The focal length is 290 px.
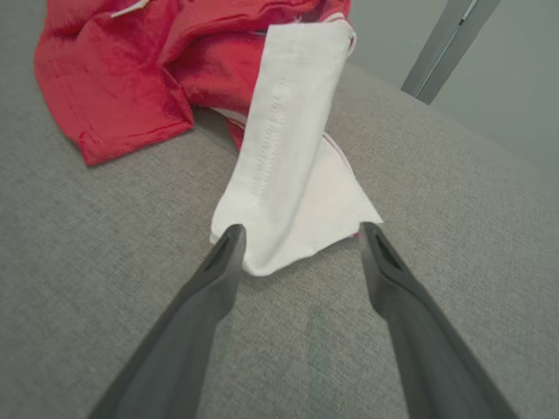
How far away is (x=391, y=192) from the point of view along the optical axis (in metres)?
0.21

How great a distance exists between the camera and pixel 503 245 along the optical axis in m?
0.20

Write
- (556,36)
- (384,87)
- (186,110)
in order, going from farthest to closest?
(556,36)
(384,87)
(186,110)

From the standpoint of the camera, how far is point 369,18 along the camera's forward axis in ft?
1.84

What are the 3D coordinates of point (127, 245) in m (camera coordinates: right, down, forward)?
(-0.079, 0.019, 0.150)

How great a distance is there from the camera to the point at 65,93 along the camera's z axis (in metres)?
0.19

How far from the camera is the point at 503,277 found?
0.610ft

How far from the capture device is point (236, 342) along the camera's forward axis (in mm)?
135

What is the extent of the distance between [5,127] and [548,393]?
0.36 meters

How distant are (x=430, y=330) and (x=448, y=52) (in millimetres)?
642

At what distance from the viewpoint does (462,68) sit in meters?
0.53

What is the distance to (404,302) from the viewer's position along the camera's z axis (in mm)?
71

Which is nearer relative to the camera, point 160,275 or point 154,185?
point 160,275

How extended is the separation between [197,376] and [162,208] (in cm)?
11.4

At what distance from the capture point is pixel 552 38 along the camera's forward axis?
1.425 ft

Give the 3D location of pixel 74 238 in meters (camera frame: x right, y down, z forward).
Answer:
(-0.105, 0.015, 0.149)

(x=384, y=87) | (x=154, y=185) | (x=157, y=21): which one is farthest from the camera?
(x=384, y=87)

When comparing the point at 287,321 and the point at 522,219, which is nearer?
the point at 287,321

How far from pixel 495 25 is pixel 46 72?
64.5cm

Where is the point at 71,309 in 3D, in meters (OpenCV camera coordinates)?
(-0.095, 0.046, 0.132)

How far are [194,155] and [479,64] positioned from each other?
592 millimetres

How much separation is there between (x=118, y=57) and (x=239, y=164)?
15.6cm

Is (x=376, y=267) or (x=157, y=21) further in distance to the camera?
(x=157, y=21)
